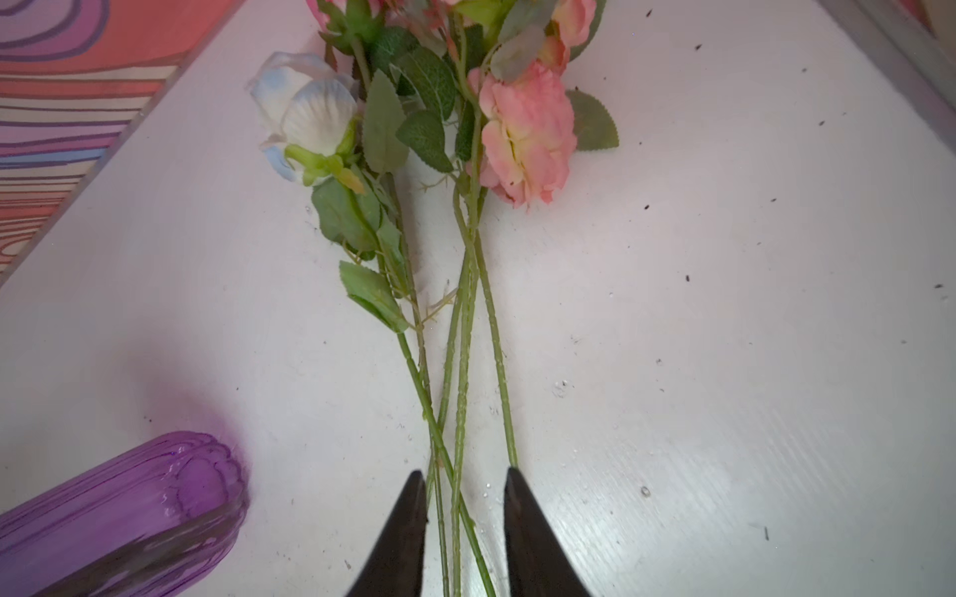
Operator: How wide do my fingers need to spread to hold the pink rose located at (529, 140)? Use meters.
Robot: roughly 0.046m
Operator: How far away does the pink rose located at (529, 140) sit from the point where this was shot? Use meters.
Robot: roughly 0.160m
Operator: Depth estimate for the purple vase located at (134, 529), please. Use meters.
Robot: roughly 0.204m
